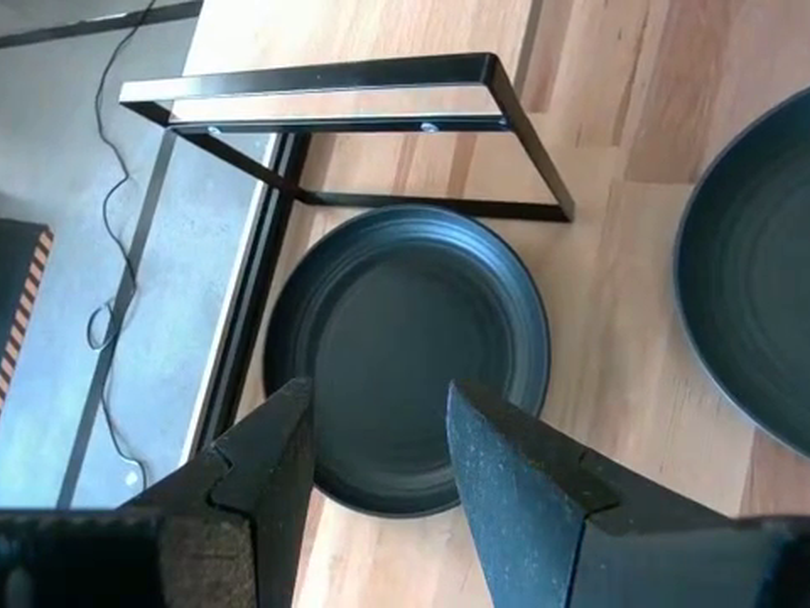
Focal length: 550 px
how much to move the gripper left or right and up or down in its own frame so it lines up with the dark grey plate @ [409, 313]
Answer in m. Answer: right: 0.036 m, down: 0.073 m
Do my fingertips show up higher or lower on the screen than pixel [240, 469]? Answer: higher
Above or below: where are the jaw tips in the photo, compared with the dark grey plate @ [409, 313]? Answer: below
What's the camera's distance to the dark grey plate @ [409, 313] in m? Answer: 0.369 m
